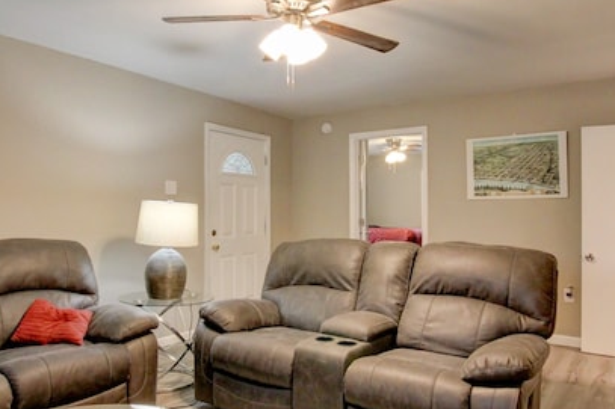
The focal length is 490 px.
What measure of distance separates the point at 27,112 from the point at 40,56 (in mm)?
417

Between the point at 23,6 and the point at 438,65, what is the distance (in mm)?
2873

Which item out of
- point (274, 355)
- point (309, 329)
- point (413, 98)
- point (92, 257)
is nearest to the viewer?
point (274, 355)

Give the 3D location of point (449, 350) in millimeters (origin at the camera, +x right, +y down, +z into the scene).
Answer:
(760, 785, 2583)

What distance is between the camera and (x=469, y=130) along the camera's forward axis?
4.84m

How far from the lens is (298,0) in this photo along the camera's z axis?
2.36 m

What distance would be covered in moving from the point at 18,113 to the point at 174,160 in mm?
1334

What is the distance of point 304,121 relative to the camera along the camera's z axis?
19.4ft

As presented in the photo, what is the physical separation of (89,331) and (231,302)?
2.76 feet

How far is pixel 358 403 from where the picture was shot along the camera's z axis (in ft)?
7.55

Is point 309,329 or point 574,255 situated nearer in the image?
point 309,329

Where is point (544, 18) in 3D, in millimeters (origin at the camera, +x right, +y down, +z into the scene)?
(1430, -1118, 2936)

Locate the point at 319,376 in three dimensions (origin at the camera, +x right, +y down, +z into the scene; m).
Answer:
(0.06, 0.87, 2.44)

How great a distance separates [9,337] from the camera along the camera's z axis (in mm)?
2726

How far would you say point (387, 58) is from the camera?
12.2ft

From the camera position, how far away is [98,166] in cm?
382

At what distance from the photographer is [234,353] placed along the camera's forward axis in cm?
277

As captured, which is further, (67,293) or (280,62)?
(280,62)

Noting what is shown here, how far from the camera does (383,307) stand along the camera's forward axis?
115 inches

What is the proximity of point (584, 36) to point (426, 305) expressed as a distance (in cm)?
210

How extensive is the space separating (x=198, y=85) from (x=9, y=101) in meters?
1.60

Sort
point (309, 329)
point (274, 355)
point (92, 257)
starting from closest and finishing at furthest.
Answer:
point (274, 355) → point (309, 329) → point (92, 257)

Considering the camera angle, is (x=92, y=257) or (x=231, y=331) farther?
(x=92, y=257)
